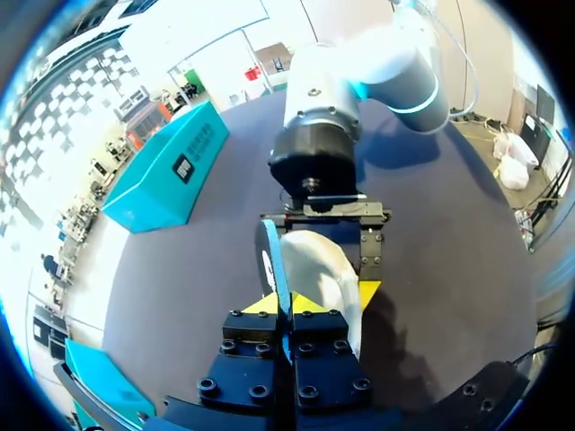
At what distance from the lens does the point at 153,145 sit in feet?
1.795

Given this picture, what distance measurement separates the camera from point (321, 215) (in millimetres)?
177

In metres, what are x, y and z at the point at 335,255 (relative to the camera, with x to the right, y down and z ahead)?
(0.033, 0.024, 0.122)

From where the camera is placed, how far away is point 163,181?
32.0 centimetres

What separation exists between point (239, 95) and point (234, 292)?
6.133 ft

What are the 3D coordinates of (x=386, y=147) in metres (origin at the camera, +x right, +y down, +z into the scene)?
(0.191, -0.137, 0.306)

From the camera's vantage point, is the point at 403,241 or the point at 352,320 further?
the point at 403,241

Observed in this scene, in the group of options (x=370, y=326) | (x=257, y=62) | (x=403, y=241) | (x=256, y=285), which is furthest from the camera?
(x=257, y=62)

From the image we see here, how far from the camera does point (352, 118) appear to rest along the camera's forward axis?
18.1 cm

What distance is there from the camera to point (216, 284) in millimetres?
266

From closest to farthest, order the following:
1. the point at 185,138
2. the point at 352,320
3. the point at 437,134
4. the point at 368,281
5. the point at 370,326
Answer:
the point at 352,320
the point at 368,281
the point at 370,326
the point at 437,134
the point at 185,138

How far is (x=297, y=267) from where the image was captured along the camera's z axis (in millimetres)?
125

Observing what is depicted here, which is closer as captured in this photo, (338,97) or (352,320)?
(352,320)

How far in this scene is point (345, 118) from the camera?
17.9cm

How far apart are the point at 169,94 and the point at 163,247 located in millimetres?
6906

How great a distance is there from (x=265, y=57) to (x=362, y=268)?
165.4 cm

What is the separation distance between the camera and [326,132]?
12.3cm

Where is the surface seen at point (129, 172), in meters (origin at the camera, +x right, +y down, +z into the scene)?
(-0.521, -0.157, 0.460)

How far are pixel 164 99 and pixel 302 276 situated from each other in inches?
282.86

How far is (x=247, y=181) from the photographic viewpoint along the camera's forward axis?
378mm

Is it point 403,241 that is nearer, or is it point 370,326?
point 370,326

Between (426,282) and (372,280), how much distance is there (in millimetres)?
94

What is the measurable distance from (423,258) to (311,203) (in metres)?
0.159
